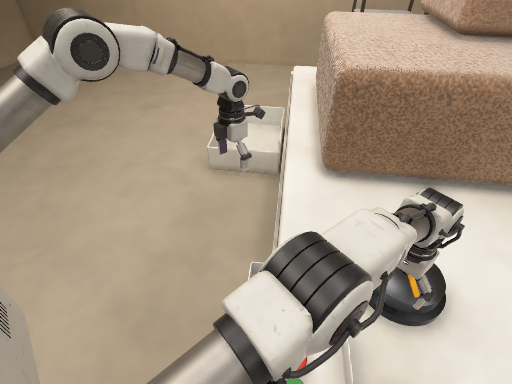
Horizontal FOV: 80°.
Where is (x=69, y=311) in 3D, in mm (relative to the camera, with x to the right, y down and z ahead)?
(-997, 639, 1627)

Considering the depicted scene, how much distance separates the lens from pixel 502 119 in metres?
0.900

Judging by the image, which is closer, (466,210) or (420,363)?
(420,363)

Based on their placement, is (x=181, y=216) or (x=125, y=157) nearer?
(x=181, y=216)

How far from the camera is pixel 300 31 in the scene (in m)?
4.390

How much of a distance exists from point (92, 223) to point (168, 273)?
0.737 meters

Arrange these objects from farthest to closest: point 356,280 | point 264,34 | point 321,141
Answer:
point 264,34 > point 321,141 > point 356,280

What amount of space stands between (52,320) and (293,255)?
71.05 inches

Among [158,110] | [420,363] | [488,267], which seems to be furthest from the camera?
[158,110]

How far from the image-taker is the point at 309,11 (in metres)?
4.217

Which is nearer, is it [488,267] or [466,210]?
[488,267]

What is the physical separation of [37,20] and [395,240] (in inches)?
247.76

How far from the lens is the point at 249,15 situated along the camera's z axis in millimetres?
4339

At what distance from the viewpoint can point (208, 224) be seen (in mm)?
2126

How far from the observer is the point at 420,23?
52.74 inches

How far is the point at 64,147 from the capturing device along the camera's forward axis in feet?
9.380

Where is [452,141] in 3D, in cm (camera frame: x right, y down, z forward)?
(62.2, -16.0, 96.4)

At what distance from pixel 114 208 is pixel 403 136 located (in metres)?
1.993

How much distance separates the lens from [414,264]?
21.70 inches

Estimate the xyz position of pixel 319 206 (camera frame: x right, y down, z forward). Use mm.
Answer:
(206, 47, 987)

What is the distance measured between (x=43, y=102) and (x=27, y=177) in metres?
2.547

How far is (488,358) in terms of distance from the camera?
63.7cm

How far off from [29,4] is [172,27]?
220.9cm
